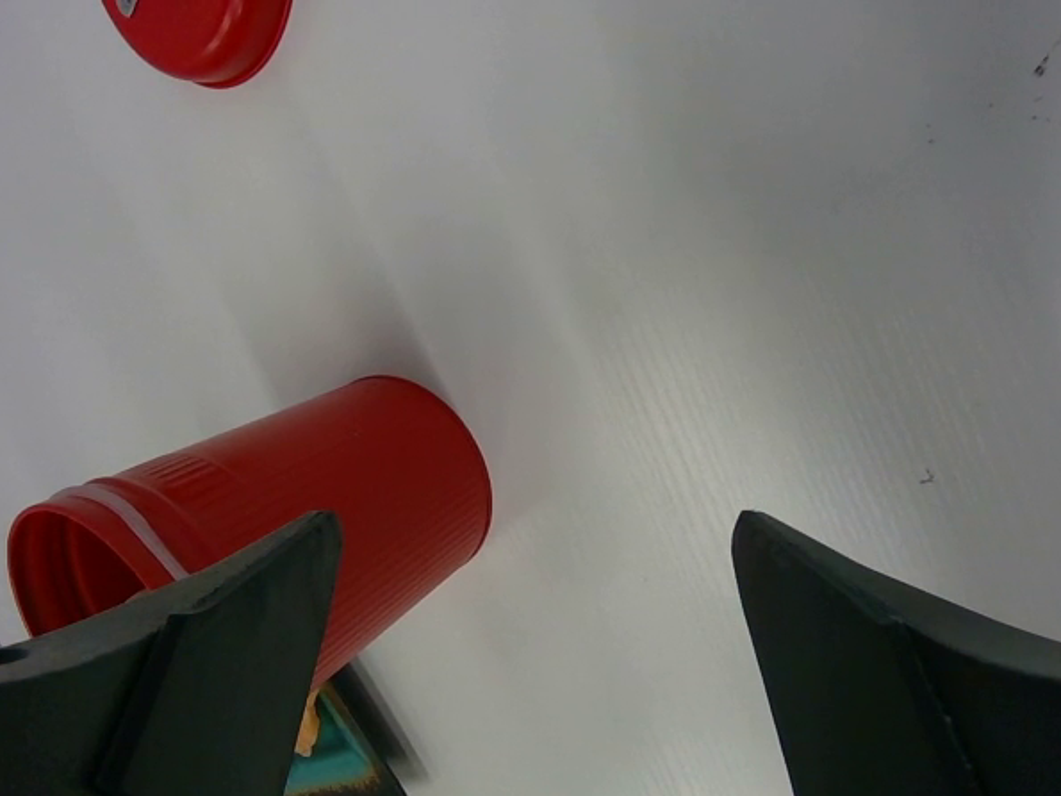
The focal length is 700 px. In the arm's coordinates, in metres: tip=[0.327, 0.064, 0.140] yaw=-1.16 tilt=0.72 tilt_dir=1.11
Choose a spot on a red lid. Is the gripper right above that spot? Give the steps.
Red lid: at (211, 43)
Going straight down, the gripper lands at: (711, 385)
Offset right in the picture ≈ -0.209 m
Offset up in the picture ≈ 0.127 m
Picture right, in the arm's axes = (cos(yaw), sin(yaw)) = (cos(-1.16), sin(-1.16)) = (0.399, -0.917)
Picture up, in the arm's axes = (-sin(yaw), cos(yaw)) = (0.917, 0.399)
Move = offset right * picture right + offset up * picture up = -0.209 * (0.399, -0.917) + 0.127 * (0.917, 0.399) = (0.033, 0.242) m
Target = tip + move = (0.327, 0.064) + (0.033, 0.242) = (0.360, 0.306) m
Length of the move = sqrt(0.033^2 + 0.242^2) = 0.244 m
Lined up (within 0.02 m)? 0.244 >= 0.02, so no
